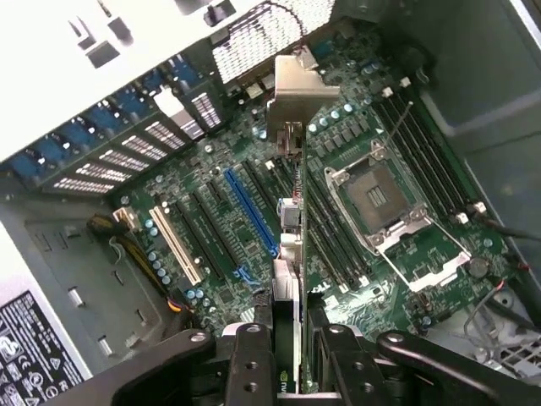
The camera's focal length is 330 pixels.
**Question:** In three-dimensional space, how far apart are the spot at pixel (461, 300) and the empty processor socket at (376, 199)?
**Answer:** approximately 13.6 centimeters

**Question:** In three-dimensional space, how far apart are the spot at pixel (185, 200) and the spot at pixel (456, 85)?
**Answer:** approximately 27.4 centimeters

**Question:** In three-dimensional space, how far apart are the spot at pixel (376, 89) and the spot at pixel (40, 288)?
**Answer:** approximately 32.9 centimeters

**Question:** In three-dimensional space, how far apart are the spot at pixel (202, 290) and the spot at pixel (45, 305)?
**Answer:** approximately 15.6 centimeters

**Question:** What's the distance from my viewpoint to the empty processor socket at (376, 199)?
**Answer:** approximately 33.9 centimeters

